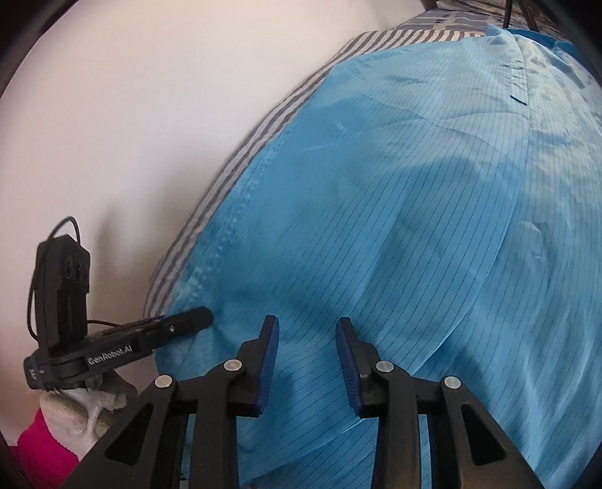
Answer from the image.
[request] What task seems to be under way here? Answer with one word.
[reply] Folding
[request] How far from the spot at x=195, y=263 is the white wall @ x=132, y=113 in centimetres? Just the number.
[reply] 30.2
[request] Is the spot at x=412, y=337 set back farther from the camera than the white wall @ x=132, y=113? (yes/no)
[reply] No.
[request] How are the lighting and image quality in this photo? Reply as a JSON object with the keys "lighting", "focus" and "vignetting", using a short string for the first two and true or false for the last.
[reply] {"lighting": "soft and somewhat dim indoors", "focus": "mostly sharp", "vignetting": true}
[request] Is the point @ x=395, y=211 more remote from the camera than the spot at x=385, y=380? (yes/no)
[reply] Yes.
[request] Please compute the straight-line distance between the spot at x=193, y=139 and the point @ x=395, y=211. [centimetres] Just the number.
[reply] 34.8
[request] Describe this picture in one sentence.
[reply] A wide-angle view from a gripper's camera shows its two dark jaws in front of a large piece of blue, finely striped cloth, with another labelled black gripper at the cloth's left edge, a grey-striped fabric behind and a pale wall.
